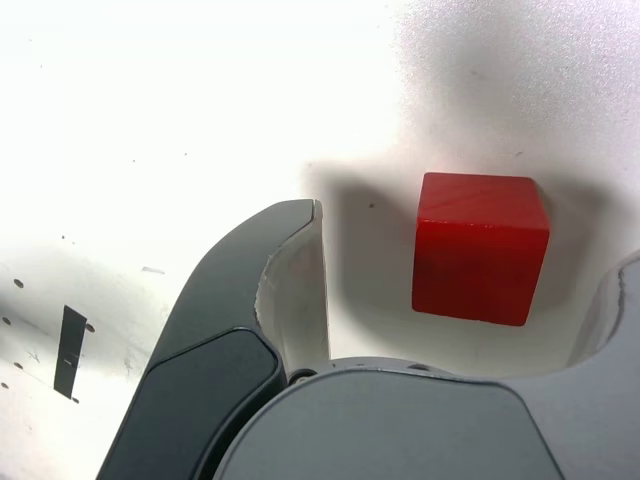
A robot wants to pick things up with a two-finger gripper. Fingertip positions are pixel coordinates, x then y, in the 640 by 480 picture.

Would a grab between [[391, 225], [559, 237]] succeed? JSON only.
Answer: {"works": true}

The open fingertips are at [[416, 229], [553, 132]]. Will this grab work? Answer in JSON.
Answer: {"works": false, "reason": "finger_hits_object"}

